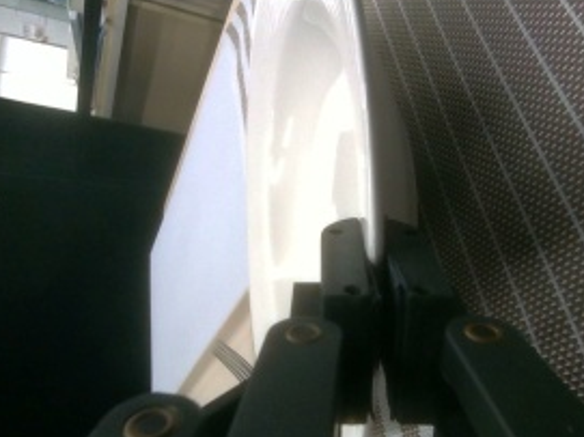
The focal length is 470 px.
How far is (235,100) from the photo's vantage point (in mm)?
426

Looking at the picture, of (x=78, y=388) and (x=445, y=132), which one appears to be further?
(x=78, y=388)

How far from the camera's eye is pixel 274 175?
10.26 inches

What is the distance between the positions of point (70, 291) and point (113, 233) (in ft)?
0.926

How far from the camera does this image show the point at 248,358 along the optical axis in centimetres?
33.4

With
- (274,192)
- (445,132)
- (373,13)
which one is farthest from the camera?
(274,192)

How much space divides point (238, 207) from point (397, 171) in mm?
276

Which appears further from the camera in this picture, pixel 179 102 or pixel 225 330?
pixel 179 102

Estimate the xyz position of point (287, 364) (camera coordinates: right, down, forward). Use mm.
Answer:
(0, 20, 64)

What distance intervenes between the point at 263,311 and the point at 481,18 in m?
0.174

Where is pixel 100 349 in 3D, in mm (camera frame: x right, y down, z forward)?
(-596, 412, 1502)

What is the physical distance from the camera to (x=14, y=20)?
3452mm

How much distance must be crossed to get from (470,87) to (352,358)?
11.8cm

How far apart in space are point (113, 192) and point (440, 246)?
1.849m

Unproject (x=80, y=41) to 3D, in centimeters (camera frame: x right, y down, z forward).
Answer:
(-73.4, -61.7, 169.8)

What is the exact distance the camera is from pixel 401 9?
202 millimetres

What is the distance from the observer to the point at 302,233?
0.807ft

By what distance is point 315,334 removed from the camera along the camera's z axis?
0.071 m

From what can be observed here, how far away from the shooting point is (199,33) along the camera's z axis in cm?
182.4

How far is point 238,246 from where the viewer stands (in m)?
0.387

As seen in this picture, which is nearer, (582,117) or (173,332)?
(582,117)

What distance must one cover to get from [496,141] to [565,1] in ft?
0.142

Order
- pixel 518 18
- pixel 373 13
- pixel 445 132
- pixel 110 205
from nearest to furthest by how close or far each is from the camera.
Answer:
pixel 518 18 < pixel 445 132 < pixel 373 13 < pixel 110 205
